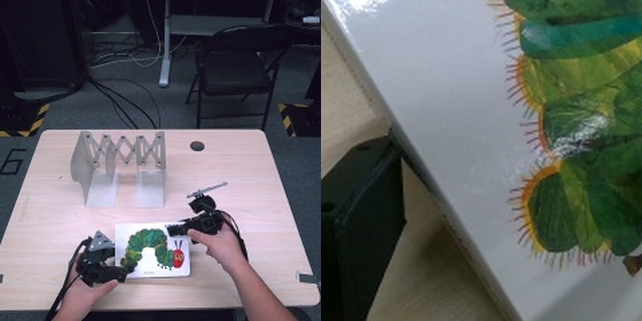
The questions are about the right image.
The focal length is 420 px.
> What depth does the camera see the book at <474, 58> at, in centimetres? Return JSON.
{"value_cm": 8.0}
> What depth does the camera see the point at <577, 54> at, in centimetres? Return JSON.
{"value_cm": 9.9}
> What depth does the camera see the point at <444, 46> at, in centimetres? Return JSON.
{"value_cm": 7.8}
> What depth does the camera see the point at <415, 146> at, in centimetres? Return JSON.
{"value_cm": 7.8}
> What depth does the camera see the point at <552, 37> at, in centimetres? Return JSON.
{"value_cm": 9.6}
> What depth does the camera see the point at <400, 39> at, in centimetres? Return JSON.
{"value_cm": 7.6}
> how far away is the point at <415, 146> from the book at <474, 58>
I need it in centimetres. Return JSON.
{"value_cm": 2.1}
> At what distance from the camera does the point at <321, 92> appear, in centimetres? Return JSON.
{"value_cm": 13.3}
